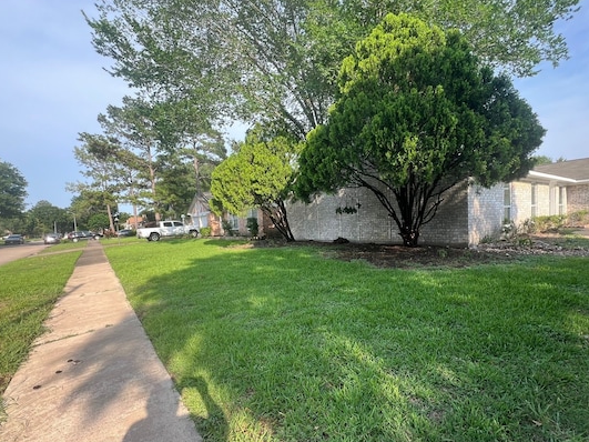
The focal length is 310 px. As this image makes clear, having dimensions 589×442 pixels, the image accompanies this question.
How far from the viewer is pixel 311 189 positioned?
875cm

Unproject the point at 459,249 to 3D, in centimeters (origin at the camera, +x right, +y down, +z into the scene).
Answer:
(465, 81, 846)

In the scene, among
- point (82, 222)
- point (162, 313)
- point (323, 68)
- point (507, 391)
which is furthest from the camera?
point (82, 222)

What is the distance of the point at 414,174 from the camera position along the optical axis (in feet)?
22.9

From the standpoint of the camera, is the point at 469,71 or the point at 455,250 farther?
the point at 455,250

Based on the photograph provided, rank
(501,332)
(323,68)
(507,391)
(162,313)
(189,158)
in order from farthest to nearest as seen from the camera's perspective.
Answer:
1. (189,158)
2. (323,68)
3. (162,313)
4. (501,332)
5. (507,391)

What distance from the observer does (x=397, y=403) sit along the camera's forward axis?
6.42 ft

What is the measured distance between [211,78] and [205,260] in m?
6.77

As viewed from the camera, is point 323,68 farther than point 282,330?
Yes

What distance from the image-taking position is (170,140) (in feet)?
45.6

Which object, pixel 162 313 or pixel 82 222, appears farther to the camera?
pixel 82 222

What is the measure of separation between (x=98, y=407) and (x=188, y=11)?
12.6 metres

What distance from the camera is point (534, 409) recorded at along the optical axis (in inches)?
70.7

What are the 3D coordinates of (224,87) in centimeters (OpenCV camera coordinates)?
(-250, -480, 1169)

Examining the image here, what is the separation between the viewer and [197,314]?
4306 mm

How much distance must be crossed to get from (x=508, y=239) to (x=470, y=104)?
240 inches

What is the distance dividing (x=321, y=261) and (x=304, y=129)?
7422 millimetres

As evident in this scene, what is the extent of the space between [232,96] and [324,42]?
395cm

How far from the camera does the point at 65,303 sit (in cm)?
604

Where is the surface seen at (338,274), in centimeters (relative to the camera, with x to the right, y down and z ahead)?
(89, 108, 610)

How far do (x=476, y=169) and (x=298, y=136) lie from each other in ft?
27.7

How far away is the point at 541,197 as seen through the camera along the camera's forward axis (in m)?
13.5

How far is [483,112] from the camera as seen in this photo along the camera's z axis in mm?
6769
